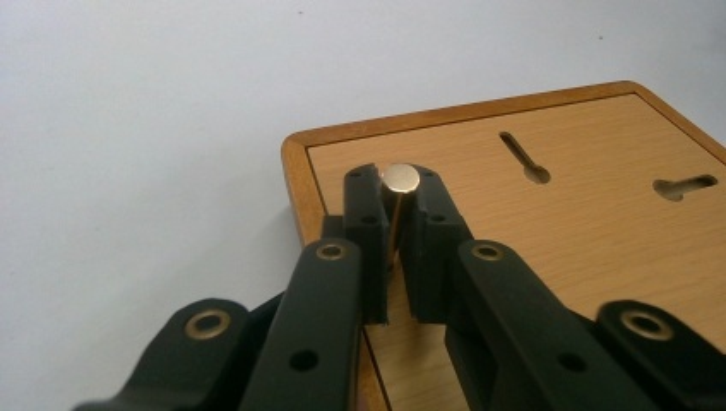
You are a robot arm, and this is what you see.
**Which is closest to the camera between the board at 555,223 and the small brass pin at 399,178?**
small brass pin

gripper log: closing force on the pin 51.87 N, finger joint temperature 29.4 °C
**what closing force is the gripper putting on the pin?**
the gripper's closing force on the pin is 51.87 N.

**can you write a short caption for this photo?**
a black robot gripper pinches a small metal pin near the corner of a framed panel.

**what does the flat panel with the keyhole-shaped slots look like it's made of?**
wood

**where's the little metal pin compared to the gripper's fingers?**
the pin is held between the tips of the two black gripper fingers.

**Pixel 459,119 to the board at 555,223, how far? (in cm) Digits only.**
6.5

